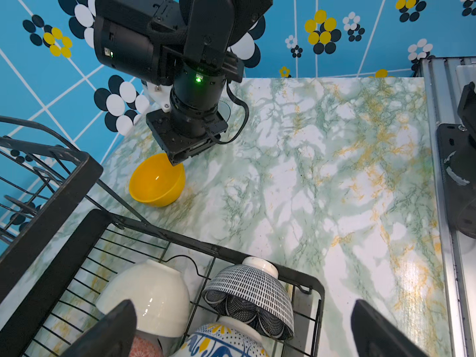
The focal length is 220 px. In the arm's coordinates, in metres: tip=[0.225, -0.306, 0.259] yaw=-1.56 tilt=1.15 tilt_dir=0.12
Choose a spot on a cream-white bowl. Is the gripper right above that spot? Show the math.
Cream-white bowl: at (150, 283)
Going straight down, the gripper lands at: (282, 351)
Gap right in the picture ≈ -0.137 m
Gap up in the picture ≈ 0.057 m
Picture right, in the arm's axes = (cos(yaw), sin(yaw)) = (cos(-1.56), sin(-1.56)) = (0.011, -1.000)
Picture up, in the arm's axes = (-sin(yaw), cos(yaw)) = (1.000, 0.011)
Move = gap right × picture right + gap up × picture up = -0.137 × (0.011, -1.000) + 0.057 × (1.000, 0.011) = (0.055, 0.138) m
Goal = tip + move = (0.225, -0.306) + (0.055, 0.138) = (0.280, -0.168) m
Distance to move = √(0.055² + 0.138²) = 0.149 m
Lined up (within 0.02 m)? 0.149 ≥ 0.02, so no
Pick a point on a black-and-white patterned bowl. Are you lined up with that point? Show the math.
Black-and-white patterned bowl: at (246, 294)
Going straight down, the gripper lands at: (282, 351)
Gap right in the picture ≈ -0.022 m
Gap up in the picture ≈ 0.038 m
Picture right, in the arm's axes = (cos(yaw), sin(yaw)) = (cos(-1.56), sin(-1.56)) = (0.011, -1.000)
Picture up, in the arm's axes = (-sin(yaw), cos(yaw)) = (1.000, 0.011)
Move = gap right × picture right + gap up × picture up = -0.022 × (0.011, -1.000) + 0.038 × (1.000, 0.011) = (0.038, 0.022) m
Goal = tip + move = (0.225, -0.306) + (0.038, 0.022) = (0.263, -0.284) m
Distance to move = √(0.038² + 0.022²) = 0.044 m
Lined up (within 0.02 m)? 0.044 ≥ 0.02, so no
